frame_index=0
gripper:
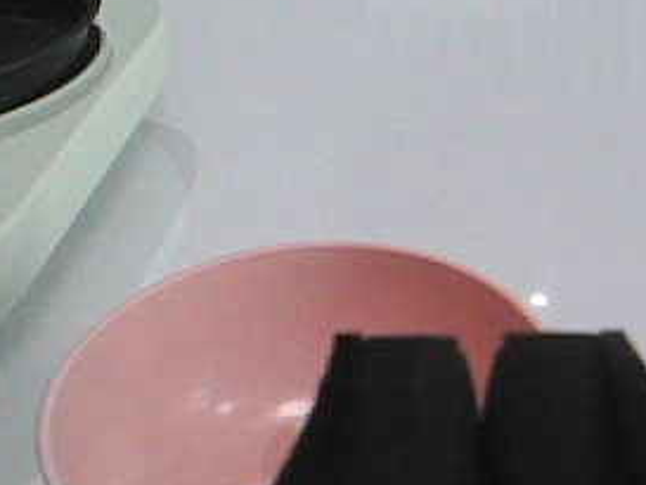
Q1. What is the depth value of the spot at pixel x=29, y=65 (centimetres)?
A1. 45.8

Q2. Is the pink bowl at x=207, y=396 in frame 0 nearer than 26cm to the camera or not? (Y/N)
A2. N

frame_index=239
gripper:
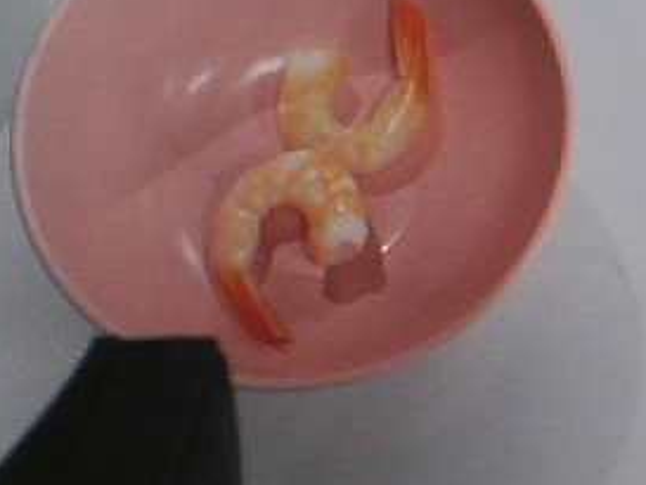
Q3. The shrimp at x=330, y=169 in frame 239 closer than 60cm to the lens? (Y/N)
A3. Y

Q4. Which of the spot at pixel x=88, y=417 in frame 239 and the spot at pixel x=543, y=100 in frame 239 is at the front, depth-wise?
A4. spot at pixel x=88, y=417 in frame 239

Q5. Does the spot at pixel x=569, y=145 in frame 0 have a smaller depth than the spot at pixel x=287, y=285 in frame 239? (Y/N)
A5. N

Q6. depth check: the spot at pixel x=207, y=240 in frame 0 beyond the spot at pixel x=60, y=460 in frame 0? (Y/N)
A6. Y

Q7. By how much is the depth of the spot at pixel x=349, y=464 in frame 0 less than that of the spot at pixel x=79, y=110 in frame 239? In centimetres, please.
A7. 20.9

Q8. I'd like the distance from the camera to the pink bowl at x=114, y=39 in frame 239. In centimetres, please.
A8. 30.9

